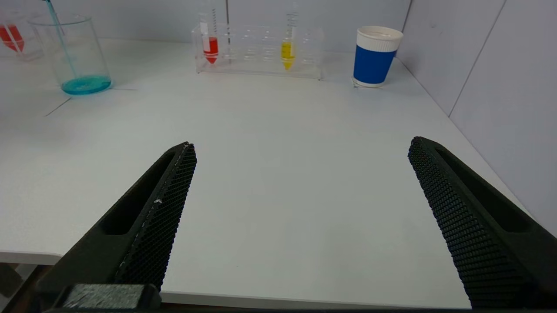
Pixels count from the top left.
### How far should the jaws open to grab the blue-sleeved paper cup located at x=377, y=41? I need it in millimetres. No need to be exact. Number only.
62

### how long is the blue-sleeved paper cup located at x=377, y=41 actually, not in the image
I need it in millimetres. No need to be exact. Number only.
110

